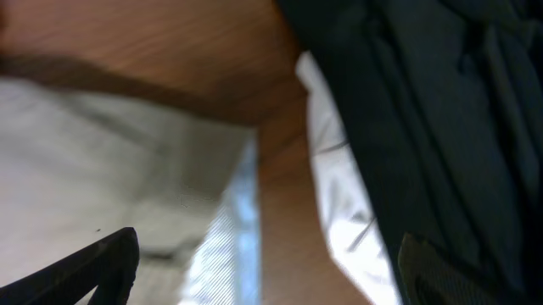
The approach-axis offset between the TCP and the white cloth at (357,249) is 7.0 cm.
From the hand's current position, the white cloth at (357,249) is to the right.
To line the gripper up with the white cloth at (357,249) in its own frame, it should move 6.0 cm right and 6.6 cm down.
